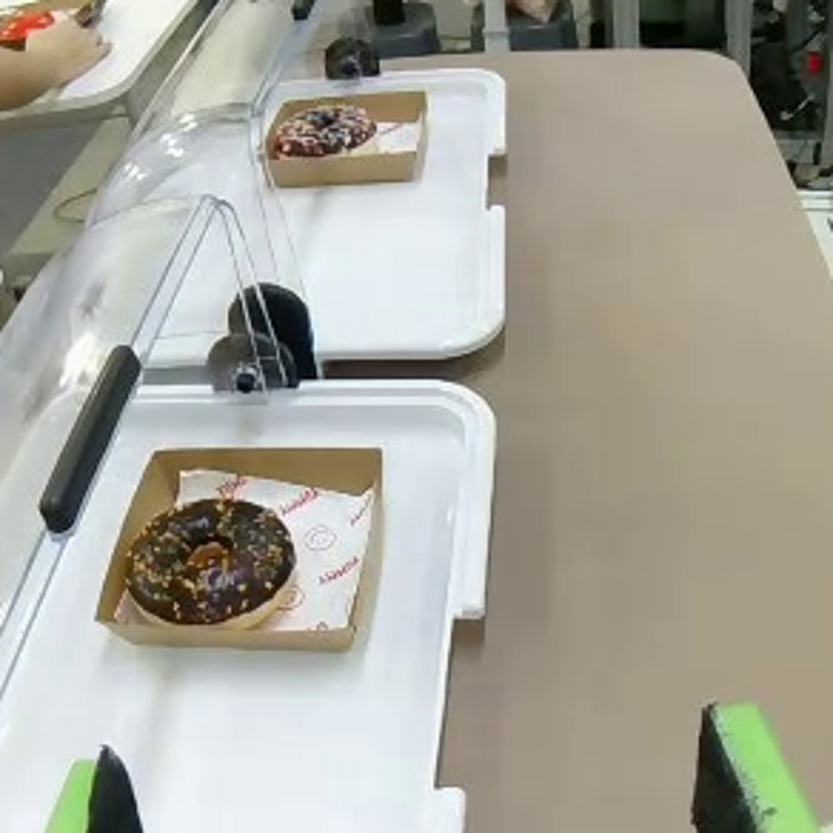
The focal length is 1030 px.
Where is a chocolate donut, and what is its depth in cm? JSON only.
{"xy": [215, 560], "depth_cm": 55.4}
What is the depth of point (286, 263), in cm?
78.2
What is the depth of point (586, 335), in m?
0.693
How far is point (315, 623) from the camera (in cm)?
54.4
